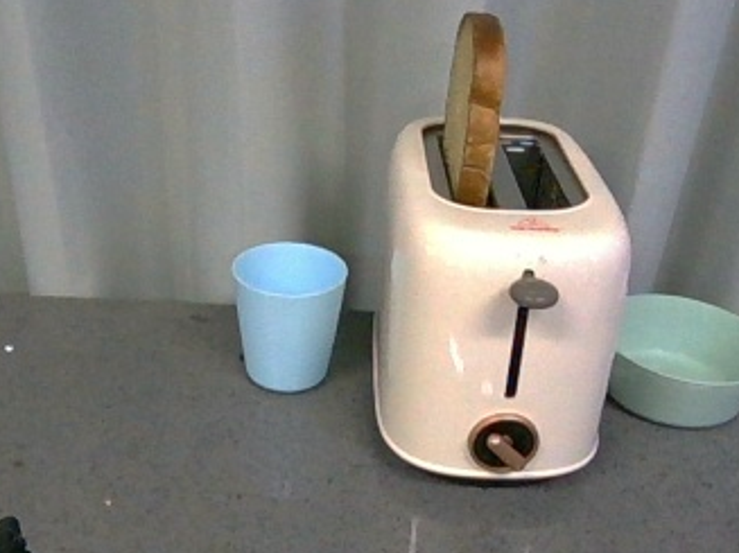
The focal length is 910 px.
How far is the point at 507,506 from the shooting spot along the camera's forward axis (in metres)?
0.532

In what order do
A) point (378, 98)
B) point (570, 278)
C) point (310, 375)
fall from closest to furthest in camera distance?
point (570, 278), point (310, 375), point (378, 98)

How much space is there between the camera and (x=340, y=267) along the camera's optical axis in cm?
63.0

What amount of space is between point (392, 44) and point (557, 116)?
138 millimetres

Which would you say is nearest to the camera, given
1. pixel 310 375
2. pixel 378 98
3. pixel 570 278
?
pixel 570 278

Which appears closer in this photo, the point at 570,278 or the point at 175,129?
the point at 570,278

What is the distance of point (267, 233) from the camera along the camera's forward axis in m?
0.707

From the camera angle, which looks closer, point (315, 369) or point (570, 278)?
point (570, 278)

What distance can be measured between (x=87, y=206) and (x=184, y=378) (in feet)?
0.553

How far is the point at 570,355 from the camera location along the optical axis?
1.617 ft

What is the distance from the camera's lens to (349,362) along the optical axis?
26.33 inches

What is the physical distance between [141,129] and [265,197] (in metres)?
0.107

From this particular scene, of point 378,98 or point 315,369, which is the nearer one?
point 315,369

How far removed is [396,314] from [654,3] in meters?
0.295

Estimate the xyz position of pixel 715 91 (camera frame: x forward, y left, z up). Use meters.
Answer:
(0.677, -0.248, 0.132)

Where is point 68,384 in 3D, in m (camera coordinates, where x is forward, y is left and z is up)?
(0.615, 0.210, -0.075)

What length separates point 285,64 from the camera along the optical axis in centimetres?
65.3

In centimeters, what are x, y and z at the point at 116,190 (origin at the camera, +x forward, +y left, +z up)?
(71.0, 20.0, 6.7)

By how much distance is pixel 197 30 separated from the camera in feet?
2.110

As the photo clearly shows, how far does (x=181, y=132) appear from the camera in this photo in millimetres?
685

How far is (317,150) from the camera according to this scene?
2.297 ft

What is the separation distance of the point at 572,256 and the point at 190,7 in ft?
1.086

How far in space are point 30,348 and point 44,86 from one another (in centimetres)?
18.9
